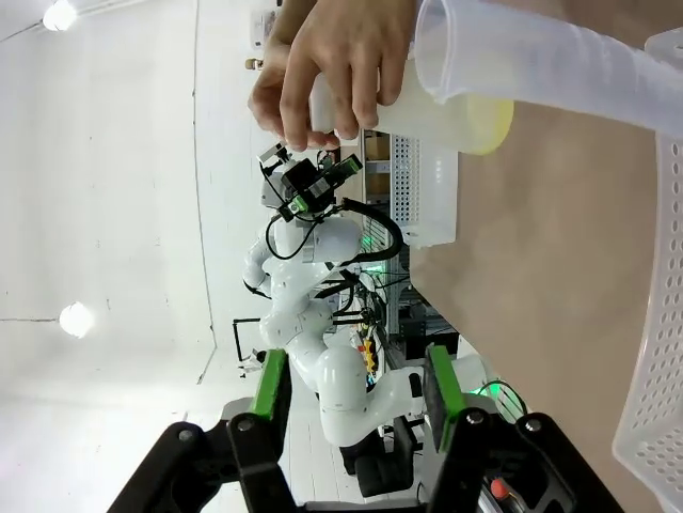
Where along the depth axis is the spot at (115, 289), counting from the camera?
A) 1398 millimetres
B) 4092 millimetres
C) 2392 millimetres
B
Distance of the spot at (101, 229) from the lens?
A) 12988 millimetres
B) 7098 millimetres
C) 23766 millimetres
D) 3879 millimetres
D
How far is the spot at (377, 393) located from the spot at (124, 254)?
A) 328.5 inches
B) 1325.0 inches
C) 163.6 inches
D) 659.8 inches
C
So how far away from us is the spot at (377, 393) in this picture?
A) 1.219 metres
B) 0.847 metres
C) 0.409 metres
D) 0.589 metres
B
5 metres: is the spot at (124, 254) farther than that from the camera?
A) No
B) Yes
A
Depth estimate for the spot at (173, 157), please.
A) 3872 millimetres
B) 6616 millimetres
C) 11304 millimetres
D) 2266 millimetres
A
